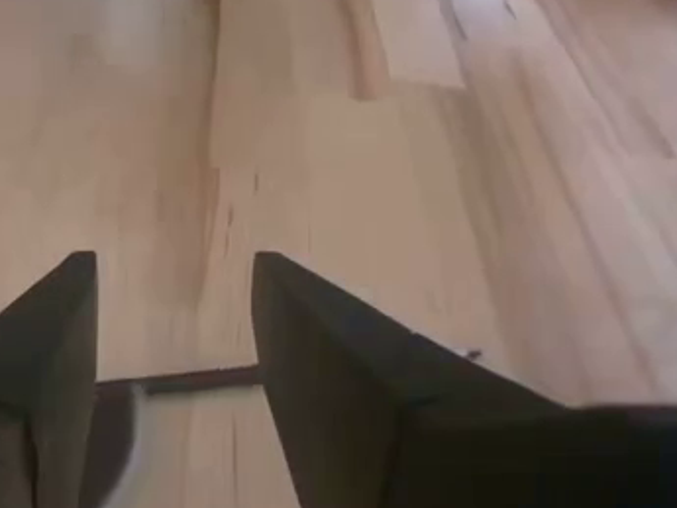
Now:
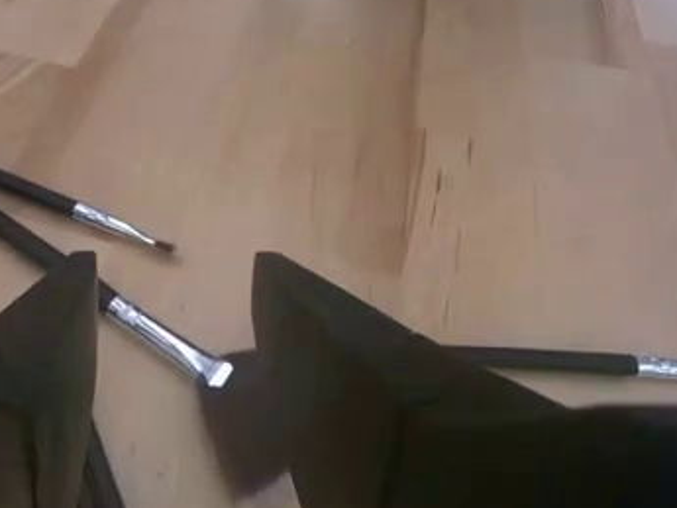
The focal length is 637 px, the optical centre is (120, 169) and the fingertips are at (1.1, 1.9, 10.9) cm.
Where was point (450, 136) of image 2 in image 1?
[239, 171]
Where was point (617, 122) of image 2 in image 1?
[372, 149]
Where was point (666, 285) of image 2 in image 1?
[412, 290]
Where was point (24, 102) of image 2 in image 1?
out of view
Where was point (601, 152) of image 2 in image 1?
[360, 176]
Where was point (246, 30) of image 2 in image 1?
[56, 87]
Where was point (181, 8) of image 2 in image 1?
out of view
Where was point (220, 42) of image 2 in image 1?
[31, 100]
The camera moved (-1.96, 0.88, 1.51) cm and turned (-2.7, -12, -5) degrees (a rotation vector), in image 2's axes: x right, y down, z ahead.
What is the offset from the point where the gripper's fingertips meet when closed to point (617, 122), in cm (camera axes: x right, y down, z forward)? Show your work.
In image 1: (372, 149)
Lens distortion: too large to triangulate
Estimated depth ≈ 24.6 cm
Right of the camera ≈ 19.5 cm
Down from the camera ≈ -1.8 cm
Offset = (right, down, depth) − fingertips = (19.5, -1.8, 24.6) − (1.1, 1.9, 10.9) = (18.4, -3.7, 13.7) cm
If I closed now, would that point be between the fingertips? no
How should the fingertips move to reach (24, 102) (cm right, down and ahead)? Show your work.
In image 1: out of view, so can't triangulate
Estimated depth ≈ 25.6 cm
Right of the camera = (x − centre x) × depth ÷ focal length = (24 − 120) × 25.6 ÷ 637 = -3.9 cm
Down from the camera = (y − centre y) × depth ÷ focal length = (102 − 169) × 25.6 ÷ 637 = -2.7 cm
Offset = (right, down, depth) − fingertips = (-3.9, -2.7, 25.6) − (1.1, 1.9, 10.9) = (-5.0, -4.6, 14.7) cm
If I closed now, would that point be between the fingertips? no
